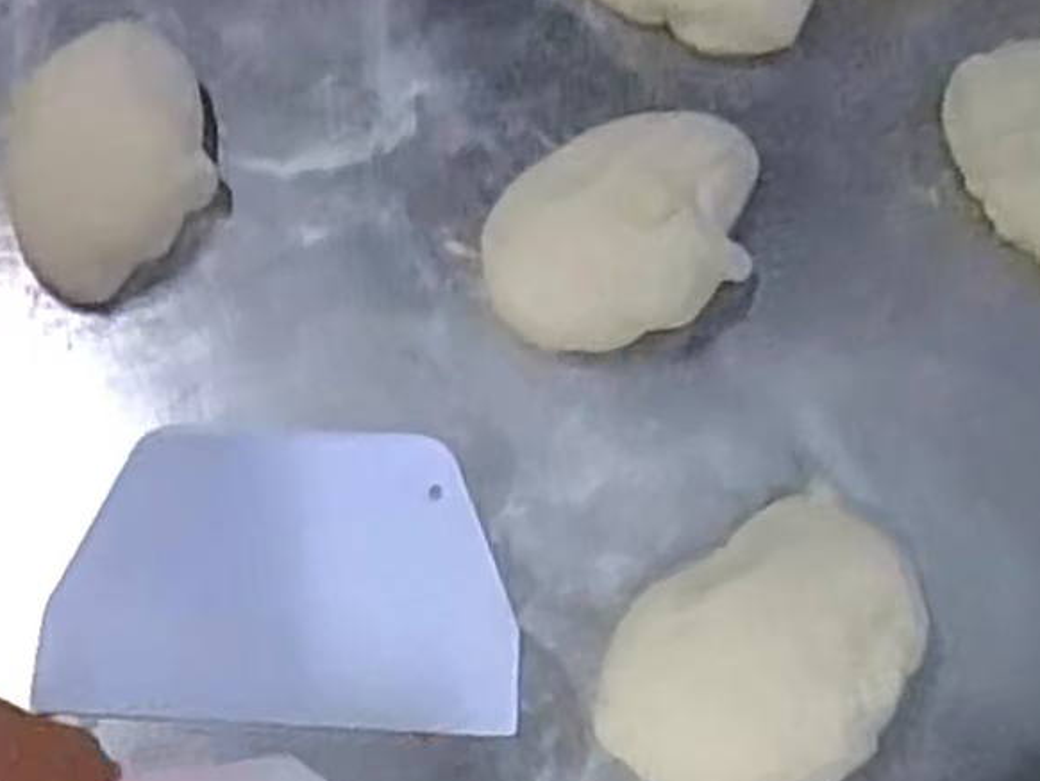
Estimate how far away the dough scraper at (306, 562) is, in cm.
55.7
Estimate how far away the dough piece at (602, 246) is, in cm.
59.4
